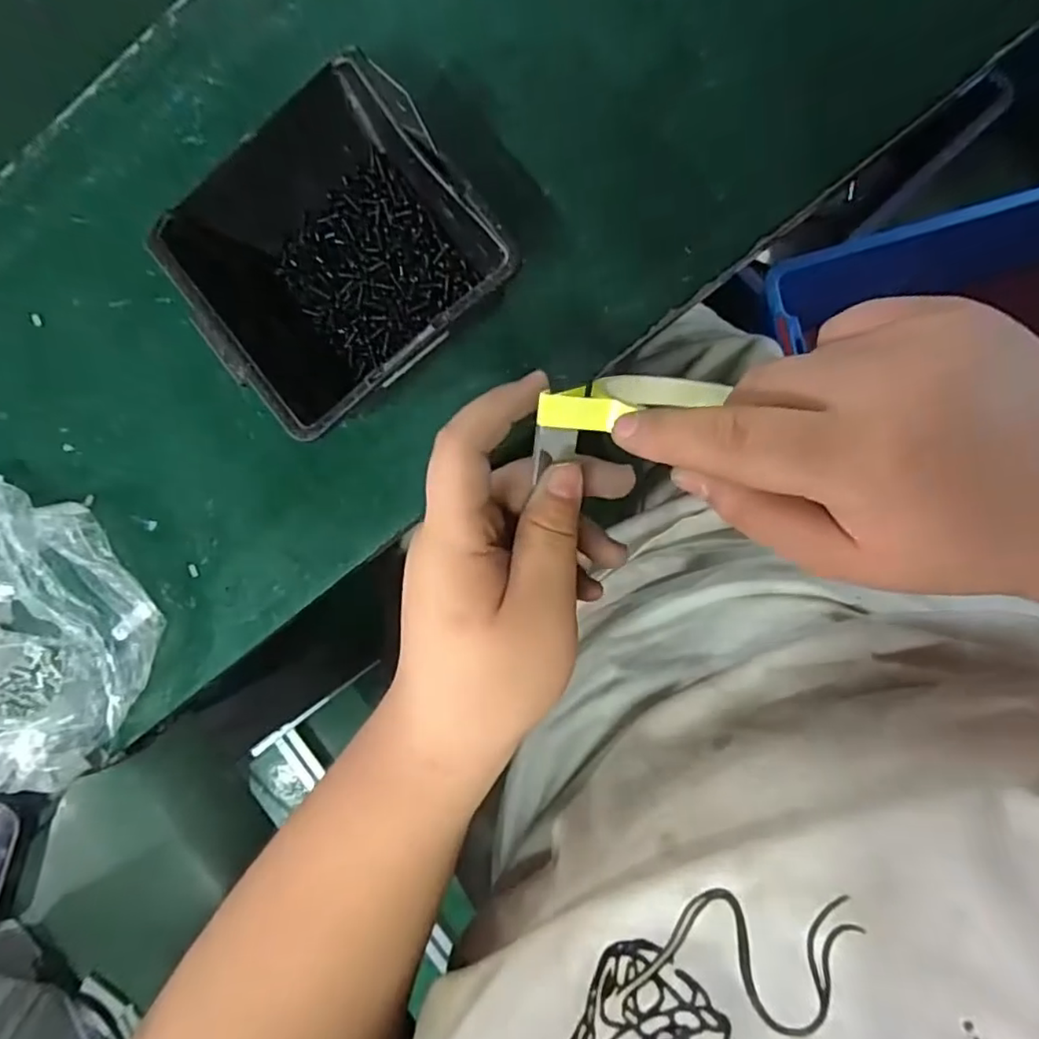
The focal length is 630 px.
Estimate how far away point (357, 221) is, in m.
0.249
